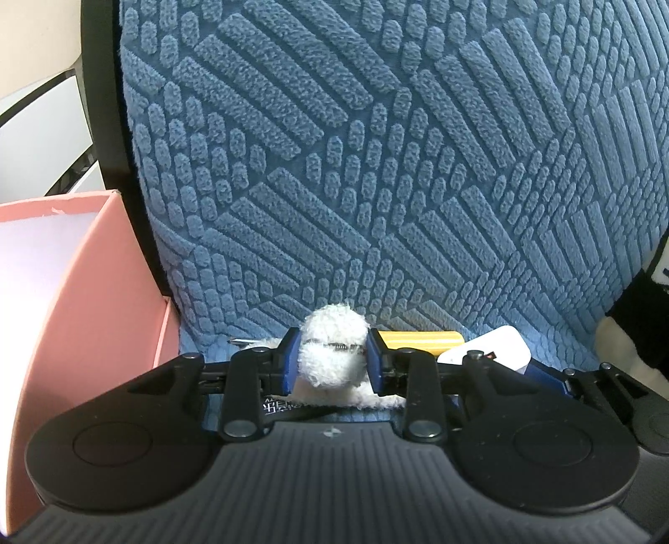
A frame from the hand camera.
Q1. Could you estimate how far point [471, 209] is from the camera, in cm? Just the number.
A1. 14.7

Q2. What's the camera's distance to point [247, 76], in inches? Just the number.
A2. 3.9

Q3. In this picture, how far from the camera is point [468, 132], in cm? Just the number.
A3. 11.8

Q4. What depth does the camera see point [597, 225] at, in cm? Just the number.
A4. 14.8

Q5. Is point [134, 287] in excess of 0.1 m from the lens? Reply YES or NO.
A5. YES

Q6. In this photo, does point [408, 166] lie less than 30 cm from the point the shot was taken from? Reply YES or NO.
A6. YES

